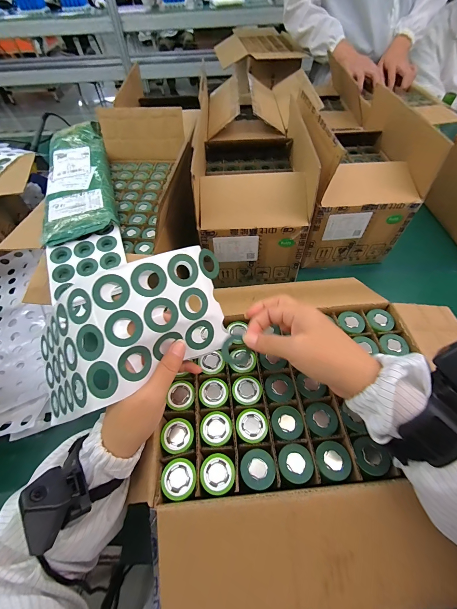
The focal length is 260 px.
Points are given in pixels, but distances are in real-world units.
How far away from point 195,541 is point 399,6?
4.191 feet

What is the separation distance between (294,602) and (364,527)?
8.2cm

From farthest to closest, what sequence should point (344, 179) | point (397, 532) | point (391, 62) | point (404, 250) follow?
point (391, 62)
point (404, 250)
point (344, 179)
point (397, 532)

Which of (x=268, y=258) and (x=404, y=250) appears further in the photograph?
(x=404, y=250)

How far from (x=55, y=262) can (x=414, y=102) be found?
0.963 metres

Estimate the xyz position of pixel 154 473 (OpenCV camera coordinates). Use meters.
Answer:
(-0.069, 0.156, 0.243)

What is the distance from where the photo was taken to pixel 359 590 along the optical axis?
0.213 meters

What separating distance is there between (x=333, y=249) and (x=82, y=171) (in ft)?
1.725

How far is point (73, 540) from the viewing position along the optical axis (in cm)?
23.5

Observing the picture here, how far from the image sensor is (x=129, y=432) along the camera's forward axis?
0.228m

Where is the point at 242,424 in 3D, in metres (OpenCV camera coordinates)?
(0.014, 0.124, 0.271)

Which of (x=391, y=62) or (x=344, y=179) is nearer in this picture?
(x=344, y=179)

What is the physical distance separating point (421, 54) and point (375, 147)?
2.412 feet

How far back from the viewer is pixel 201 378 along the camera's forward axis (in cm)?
30.1

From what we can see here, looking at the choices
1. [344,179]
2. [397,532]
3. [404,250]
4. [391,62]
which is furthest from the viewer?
[391,62]

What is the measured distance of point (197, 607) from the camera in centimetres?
21.7

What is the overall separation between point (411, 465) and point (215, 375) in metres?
0.190

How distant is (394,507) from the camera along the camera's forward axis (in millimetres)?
221

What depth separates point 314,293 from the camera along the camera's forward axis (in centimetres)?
37.8

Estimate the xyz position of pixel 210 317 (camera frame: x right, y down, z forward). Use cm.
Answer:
(-1.8, 1.4, 27.3)

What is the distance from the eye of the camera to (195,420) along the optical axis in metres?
0.271

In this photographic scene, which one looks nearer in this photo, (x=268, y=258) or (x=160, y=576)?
(x=160, y=576)

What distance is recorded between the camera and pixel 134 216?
0.486 metres
